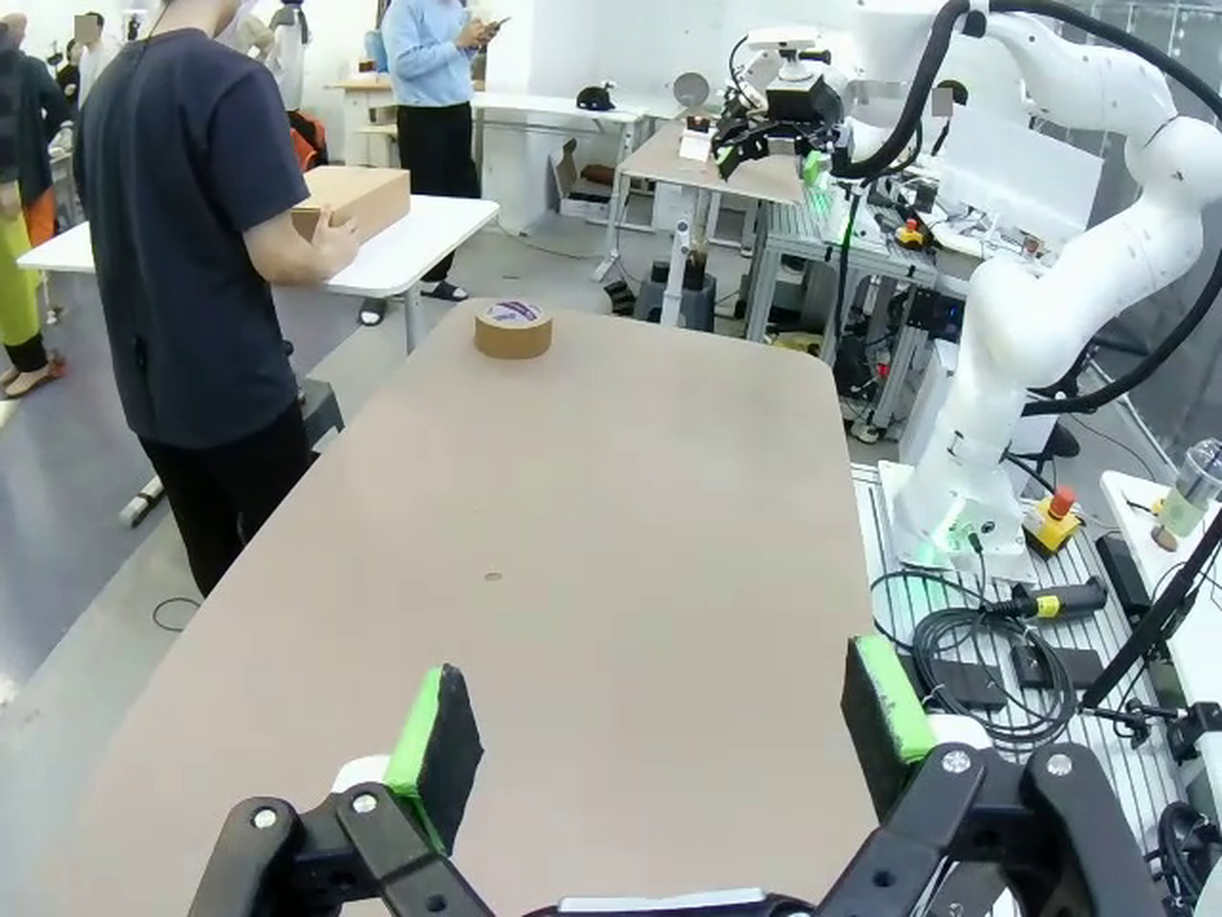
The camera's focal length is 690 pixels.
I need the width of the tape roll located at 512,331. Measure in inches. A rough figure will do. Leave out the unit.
4

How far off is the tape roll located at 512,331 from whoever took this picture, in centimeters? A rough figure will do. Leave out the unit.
92

